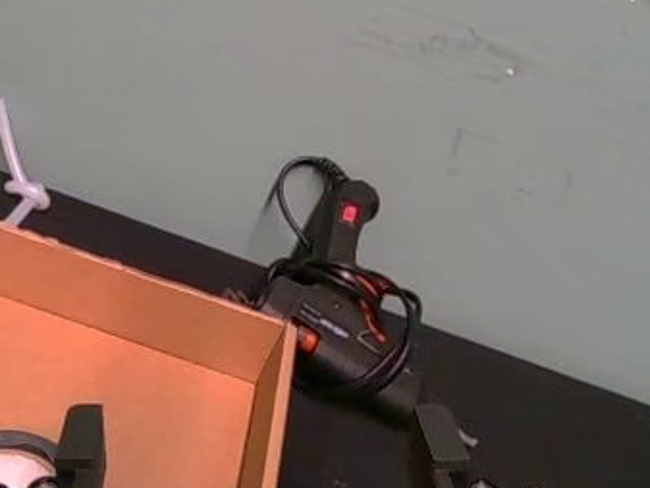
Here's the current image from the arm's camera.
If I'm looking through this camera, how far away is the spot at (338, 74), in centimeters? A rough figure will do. The depth is 39 centimeters.
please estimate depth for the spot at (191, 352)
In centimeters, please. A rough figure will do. That's 36 centimeters.
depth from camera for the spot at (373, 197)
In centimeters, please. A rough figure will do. About 41 centimeters.
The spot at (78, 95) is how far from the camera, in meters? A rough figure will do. About 0.41 meters from the camera.
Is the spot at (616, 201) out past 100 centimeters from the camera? no
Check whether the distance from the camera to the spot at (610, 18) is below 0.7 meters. yes
